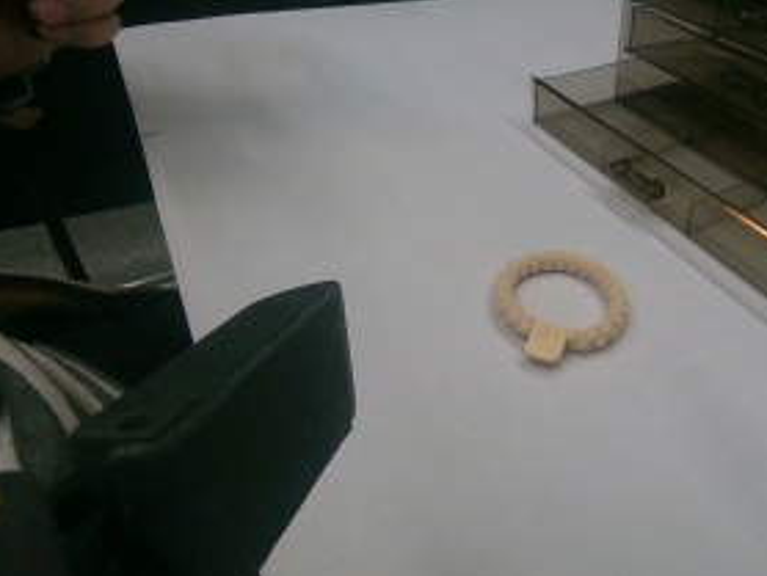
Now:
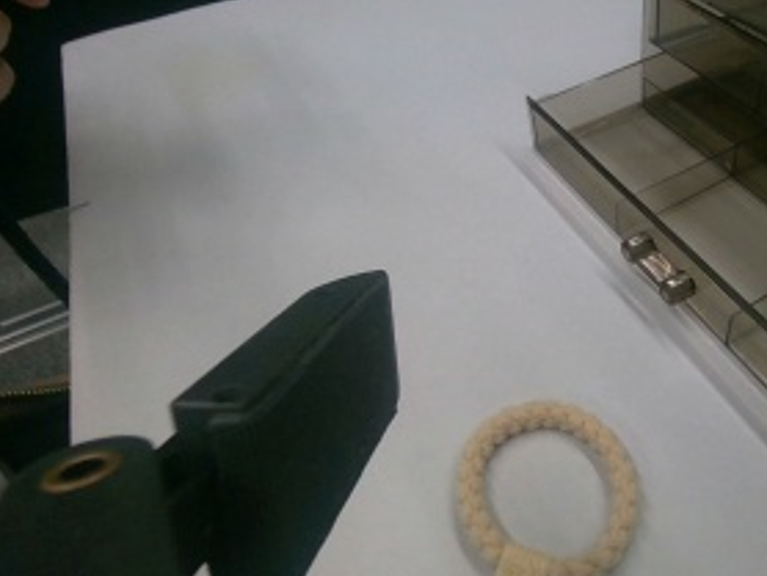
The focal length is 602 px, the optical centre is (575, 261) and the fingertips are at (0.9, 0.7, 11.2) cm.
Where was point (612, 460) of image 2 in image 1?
[608, 282]
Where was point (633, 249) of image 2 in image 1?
[618, 171]
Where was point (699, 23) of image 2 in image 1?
[665, 39]
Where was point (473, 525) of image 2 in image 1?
[510, 310]
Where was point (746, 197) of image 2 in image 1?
[698, 157]
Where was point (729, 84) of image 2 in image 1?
[686, 74]
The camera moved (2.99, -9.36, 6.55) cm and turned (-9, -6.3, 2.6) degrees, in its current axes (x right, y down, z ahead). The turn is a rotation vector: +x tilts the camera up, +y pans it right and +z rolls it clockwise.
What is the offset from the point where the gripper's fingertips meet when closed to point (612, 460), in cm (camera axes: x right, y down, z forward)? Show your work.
Match in image 1: (608, 282)
Lens distortion: small
Without the rotation = (608, 282) rotated by (9, 6.3, -2.6) degrees = (674, 184)
Disparity in y = 184 - 460 = -276 px
Pixels from centre = 184 - 261 = -77 px
Depth = (focal length * move down - pixels from centre * move ahead) / disparity = (602 * (-9.36) - (-77) * 6.55) / (-276) = (-5634.72 - (-504.35)) / (-276) = -5130.37 / (-276) = 18.6 cm
Right of the camera = (x - centre x) * depth / focal length = (612 - 575) * 18.6 / 602 = 1.1 cm
Down from the camera = (y - centre y) * depth / focal length = (460 - 261) * 18.6 / 602 = 6.1 cm
Offset = (right, down, depth) - fingertips = (1.1, 6.1, 18.6) - (0.9, 0.7, 11.2) = (0.2, 5.4, 7.4) cm
Between the fingers? no
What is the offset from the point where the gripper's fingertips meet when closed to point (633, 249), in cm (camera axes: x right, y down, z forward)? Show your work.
Match in image 1: (618, 171)
Lens distortion: small
Without the rotation = (618, 171) rotated by (9, 6.3, -2.6) degrees = (682, 66)
Disparity in y = 66 - 249 = -183 px
Pixels from centre = 66 - 261 = -195 px
Depth = (focal length * move down - pixels from centre * move ahead) / disparity = (602 * (-9.36) - (-195) * 6.55) / (-183) = (-5634.72 - (-1277.25)) / (-183) = -4357.47 / (-183) = 23.8 cm
Right of the camera = (x - centre x) * depth / focal length = (633 - 575) * 23.8 / 602 = 2.3 cm
Down from the camera = (y - centre y) * depth / focal length = (249 - 261) * 23.8 / 602 = -0.5 cm
Offset = (right, down, depth) - fingertips = (2.3, -0.5, 23.8) - (0.9, 0.7, 11.2) = (1.4, -1.2, 12.6) cm
Between the fingers? no
